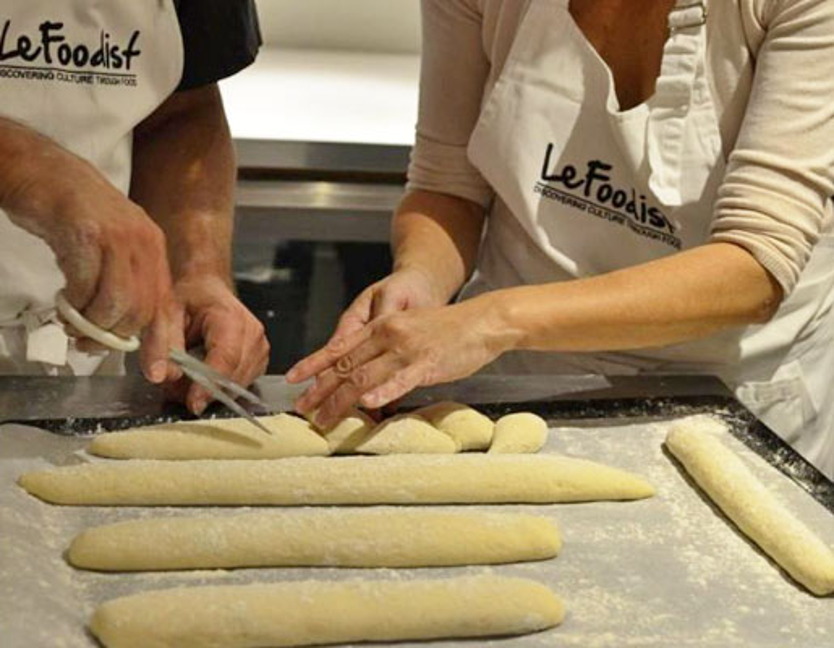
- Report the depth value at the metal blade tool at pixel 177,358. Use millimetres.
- about 1453 mm
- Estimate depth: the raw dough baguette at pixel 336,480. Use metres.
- about 1.413 m
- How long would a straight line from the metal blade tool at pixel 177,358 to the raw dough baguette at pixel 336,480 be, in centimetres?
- about 15.9 cm
